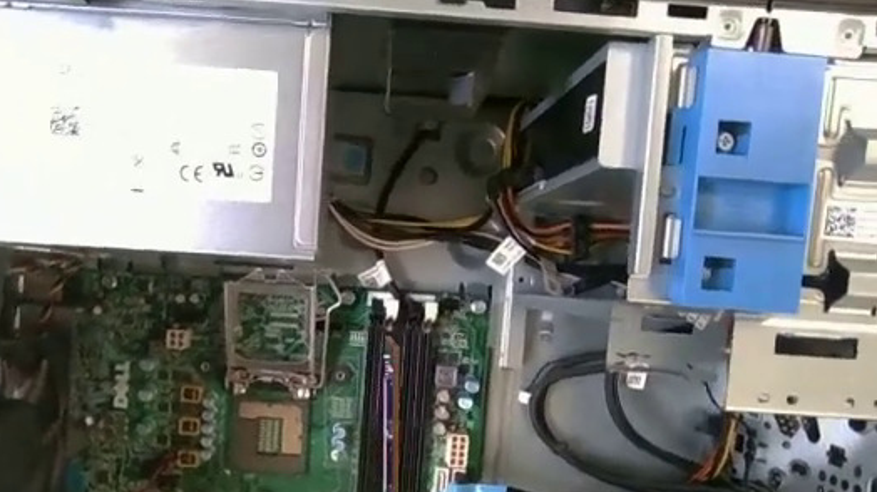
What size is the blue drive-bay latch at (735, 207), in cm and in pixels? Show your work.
True size ≈ 8.1 cm
Endpoints: (725, 308), (752, 52)
Size in the image = √((752 - 725)² + (308 - 52)²) = 257 px
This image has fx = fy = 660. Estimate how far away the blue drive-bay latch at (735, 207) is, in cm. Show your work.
Depth = focal length × true size / size in the image = 660 × 8.1 / 257 = 20.8 cm
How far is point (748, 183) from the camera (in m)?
0.212
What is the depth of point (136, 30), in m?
0.215
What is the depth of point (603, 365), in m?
0.370
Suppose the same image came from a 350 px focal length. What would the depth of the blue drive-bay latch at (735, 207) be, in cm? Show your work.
Depth = focal length × true size / size in the image = 350 × 8.1 / 257 = 11.0 cm
